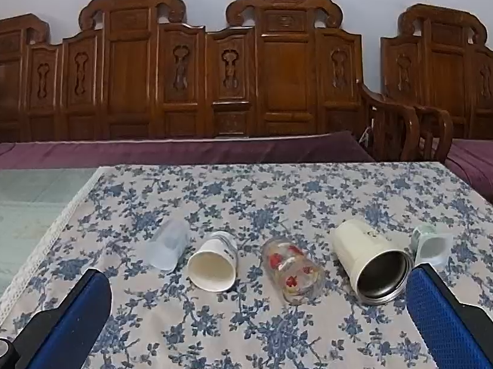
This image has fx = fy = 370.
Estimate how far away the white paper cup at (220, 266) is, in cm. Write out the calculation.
Actual size: about 7.0 cm
Opposite edges: (199, 248), (235, 279)
Size in the image = sqrt((235 - 199)^2 + (279 - 248)^2) = 48 px
Depth = focal length * actual size / size in the image = 370 * 7.0 / 48 = 54.0 cm
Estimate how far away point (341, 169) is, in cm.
97.0
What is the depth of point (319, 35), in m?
1.578
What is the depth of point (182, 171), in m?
0.941
